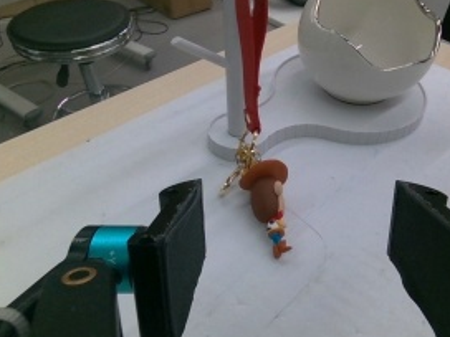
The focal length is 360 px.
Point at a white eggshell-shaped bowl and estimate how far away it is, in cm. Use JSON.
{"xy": [369, 33], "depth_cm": 39.0}
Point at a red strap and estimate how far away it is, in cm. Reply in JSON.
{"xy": [252, 17], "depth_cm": 23.8}
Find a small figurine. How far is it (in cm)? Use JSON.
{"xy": [263, 177], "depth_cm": 27.2}
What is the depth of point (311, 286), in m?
0.244
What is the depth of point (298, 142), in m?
0.345
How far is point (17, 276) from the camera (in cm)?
24.0
